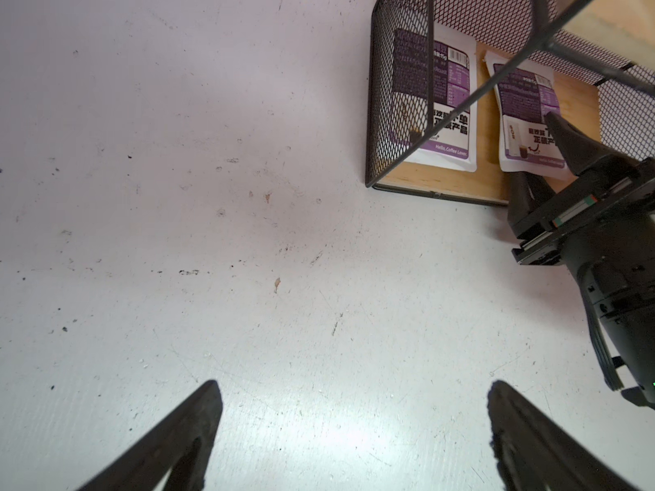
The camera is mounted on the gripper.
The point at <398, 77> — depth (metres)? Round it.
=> 0.19 metres.
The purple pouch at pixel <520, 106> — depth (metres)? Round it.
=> 0.25 metres.
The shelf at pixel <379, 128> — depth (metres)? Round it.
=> 0.21 metres.
